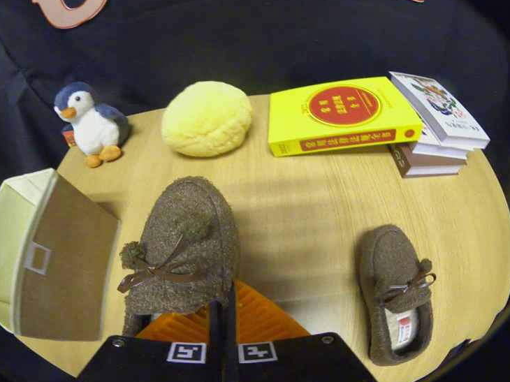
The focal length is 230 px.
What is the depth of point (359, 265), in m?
0.251
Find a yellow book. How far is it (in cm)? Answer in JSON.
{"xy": [346, 114], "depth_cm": 32.1}
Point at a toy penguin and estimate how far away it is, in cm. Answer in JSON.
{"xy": [100, 126], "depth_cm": 43.1}
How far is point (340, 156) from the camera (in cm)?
35.3
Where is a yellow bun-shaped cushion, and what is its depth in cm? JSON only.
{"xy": [206, 119], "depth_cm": 33.9}
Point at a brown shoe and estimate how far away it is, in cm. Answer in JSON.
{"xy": [395, 278], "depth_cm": 17.7}
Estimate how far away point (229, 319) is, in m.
0.091
